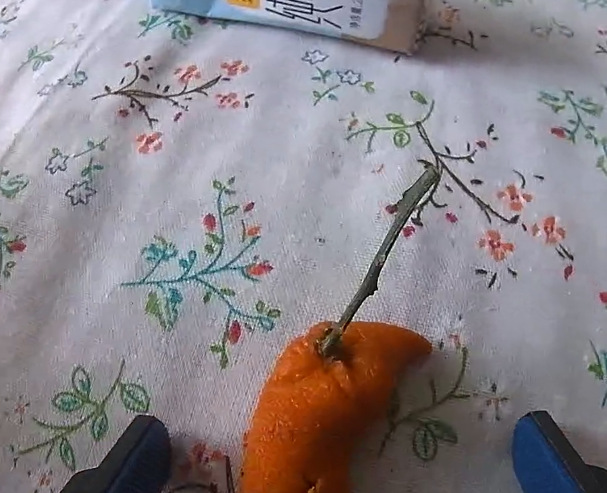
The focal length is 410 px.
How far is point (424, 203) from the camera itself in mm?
134

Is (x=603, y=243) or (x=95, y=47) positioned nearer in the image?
(x=603, y=243)

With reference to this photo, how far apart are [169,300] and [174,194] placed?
0.036 meters

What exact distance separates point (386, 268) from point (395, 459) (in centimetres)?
5.3

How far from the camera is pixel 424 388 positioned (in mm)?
114

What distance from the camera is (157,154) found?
0.149m

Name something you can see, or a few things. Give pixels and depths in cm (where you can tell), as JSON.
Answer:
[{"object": "thin woody stem", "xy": [390, 246]}, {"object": "orange peel", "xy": [308, 443], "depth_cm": 9.1}]

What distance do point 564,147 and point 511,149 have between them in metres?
0.022

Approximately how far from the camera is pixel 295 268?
0.130 m

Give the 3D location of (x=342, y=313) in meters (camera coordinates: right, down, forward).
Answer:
(0.010, 0.018, 0.123)

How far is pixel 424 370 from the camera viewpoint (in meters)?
0.116

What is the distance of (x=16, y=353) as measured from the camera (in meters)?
0.123

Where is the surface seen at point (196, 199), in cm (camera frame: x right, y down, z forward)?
(-3.4, -1.5, 14.1)

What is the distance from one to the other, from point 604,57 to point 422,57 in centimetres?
9.1

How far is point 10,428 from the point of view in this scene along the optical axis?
0.363 feet

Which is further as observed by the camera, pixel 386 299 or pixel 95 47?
pixel 95 47

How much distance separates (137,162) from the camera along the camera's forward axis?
0.149m
